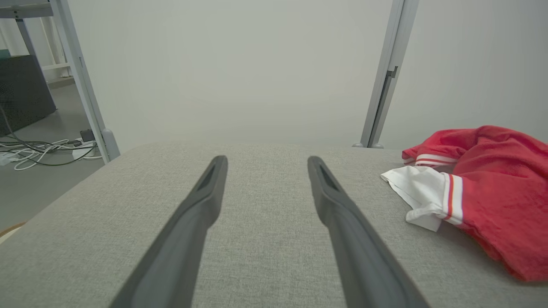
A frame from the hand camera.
- How distant is pixel (274, 262) from pixel (469, 294) in centimeters? Round it. Don't use digits.
- eighteen centimetres
- Less than 26 centimetres between the lens and pixel (274, 262)? (yes/no)
- yes
- From where this photo was taken, how far away is pixel (437, 211) in centimeters? Round it. Don't use digits.
- twenty-two centimetres
- Camera distance of pixel (414, 266) in centimeters? Round it. Don't use digits.
- twenty centimetres
- Along the camera's viewing axis, how much farther is pixel (140, 201) than pixel (469, 294) in centimeters? Round it. Don't use digits.
- ten centimetres
- Guess how far pixel (124, 191) is from the lens. [centimeters] Round it. Don't use digits.
- thirty centimetres
- the depth at pixel (188, 40) in centimeters? Round it. Don't use digits.
- sixty-three centimetres
- Please give distance of pixel (124, 191) from pixel (140, 201). [centimeters] Round it. Don't use digits.
- four centimetres
